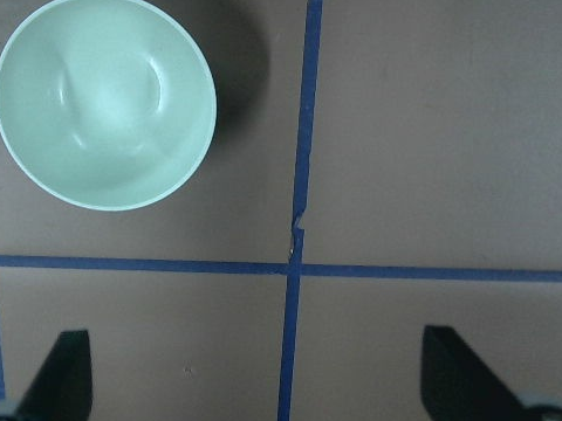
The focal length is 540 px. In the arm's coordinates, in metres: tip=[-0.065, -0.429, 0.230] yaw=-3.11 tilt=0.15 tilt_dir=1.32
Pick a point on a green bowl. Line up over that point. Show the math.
Green bowl: pixel (104, 98)
Where the gripper would land: (243, 149)
Gap right in the picture ≈ -0.097 m
Gap up in the picture ≈ 0.039 m
Picture right, in the arm's axes = (cos(yaw), sin(yaw)) = (cos(-3.11), sin(-3.11)) = (-1.000, -0.032)
Picture up, in the arm's axes = (-sin(yaw), cos(yaw)) = (0.032, -1.000)
Move = gap right · picture right + gap up · picture up = -0.097 · (-1.000, -0.032) + 0.039 · (0.032, -1.000) = (0.098, -0.036) m
New position = tip + move = (-0.065, -0.429) + (0.098, -0.036) = (0.033, -0.465) m
Distance to move = √(0.098² + (-0.036)²) = 0.104 m
Lined up before the move (within 0.02 m)? 0.104 ≥ 0.02, so no
